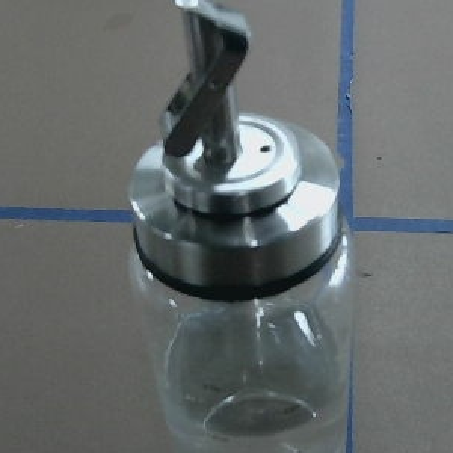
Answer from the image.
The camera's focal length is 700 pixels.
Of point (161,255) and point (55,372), point (161,255) is higher.
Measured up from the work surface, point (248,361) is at 4.9 in.
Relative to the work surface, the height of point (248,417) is 4.1 in.
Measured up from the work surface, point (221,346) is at 5.2 in.
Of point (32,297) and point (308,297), point (32,297) is lower.
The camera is 10.8 in above the work surface.
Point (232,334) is 5.3 in above the work surface.
